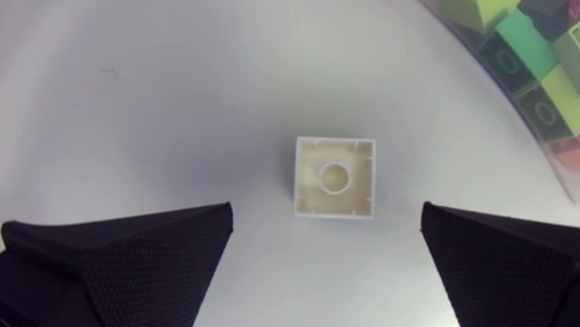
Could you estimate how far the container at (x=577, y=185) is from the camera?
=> Depth: 10.6 centimeters.
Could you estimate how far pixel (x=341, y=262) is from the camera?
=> Depth: 13.9 centimeters.
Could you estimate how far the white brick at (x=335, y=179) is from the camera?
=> Depth: 12.1 centimeters.
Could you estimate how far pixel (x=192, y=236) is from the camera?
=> Depth: 8.3 centimeters.
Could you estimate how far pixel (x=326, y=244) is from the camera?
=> Depth: 14.1 centimeters.
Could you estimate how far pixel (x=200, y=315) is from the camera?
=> Depth: 14.8 centimeters.
